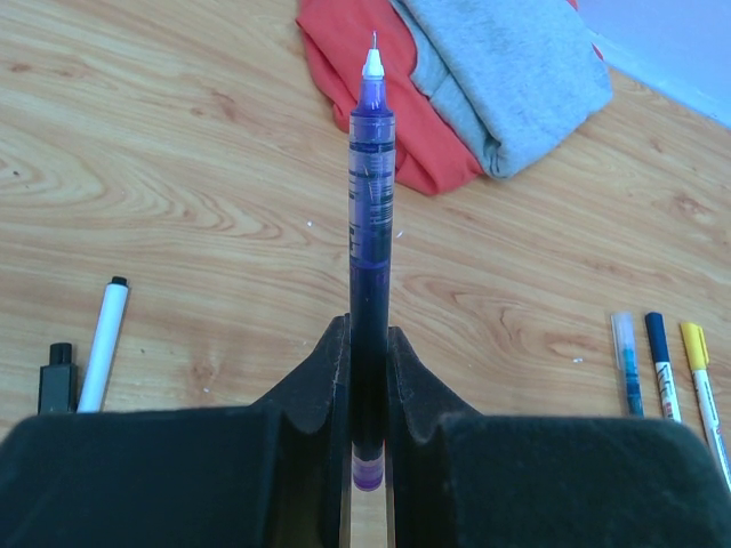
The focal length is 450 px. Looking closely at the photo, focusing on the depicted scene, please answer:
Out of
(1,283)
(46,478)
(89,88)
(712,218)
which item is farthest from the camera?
(712,218)

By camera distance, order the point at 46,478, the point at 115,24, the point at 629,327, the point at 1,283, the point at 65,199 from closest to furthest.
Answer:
the point at 46,478, the point at 1,283, the point at 65,199, the point at 115,24, the point at 629,327

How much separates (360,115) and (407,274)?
0.221 m

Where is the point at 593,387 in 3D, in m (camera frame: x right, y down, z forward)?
(0.165, 0.082, 0.331)

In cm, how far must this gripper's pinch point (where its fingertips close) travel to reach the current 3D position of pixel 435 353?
15.1

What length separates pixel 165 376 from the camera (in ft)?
0.750

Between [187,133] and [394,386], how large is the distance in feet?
0.819

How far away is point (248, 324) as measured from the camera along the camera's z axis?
254 millimetres

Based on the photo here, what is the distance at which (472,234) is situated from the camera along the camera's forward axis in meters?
0.337

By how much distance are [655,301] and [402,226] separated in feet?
0.805

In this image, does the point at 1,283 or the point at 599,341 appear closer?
the point at 1,283

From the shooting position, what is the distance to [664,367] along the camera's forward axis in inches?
13.91

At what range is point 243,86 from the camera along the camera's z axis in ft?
1.009

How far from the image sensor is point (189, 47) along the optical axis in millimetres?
302

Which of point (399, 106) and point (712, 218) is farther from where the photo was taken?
point (712, 218)

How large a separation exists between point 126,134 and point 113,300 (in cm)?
10.7

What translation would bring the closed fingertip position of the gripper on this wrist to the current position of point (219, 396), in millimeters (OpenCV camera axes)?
(-80, 44, 86)

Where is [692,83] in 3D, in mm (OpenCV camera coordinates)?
(387, -235, 533)

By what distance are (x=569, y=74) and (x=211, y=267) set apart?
1.141 ft

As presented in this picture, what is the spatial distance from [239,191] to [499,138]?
190 millimetres

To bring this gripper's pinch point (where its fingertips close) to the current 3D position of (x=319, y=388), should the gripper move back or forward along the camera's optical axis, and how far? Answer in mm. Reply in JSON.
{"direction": "back", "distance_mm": 59}

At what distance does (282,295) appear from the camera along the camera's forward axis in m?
0.267

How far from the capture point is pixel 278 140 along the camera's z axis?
0.303 m

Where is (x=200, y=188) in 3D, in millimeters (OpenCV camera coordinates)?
(-105, -54, 271)

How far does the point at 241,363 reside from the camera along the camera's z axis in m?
0.245

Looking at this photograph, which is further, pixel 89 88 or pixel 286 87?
pixel 286 87

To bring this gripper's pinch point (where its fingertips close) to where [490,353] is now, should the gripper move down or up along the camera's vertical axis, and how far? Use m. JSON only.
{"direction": "down", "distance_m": 0.033}
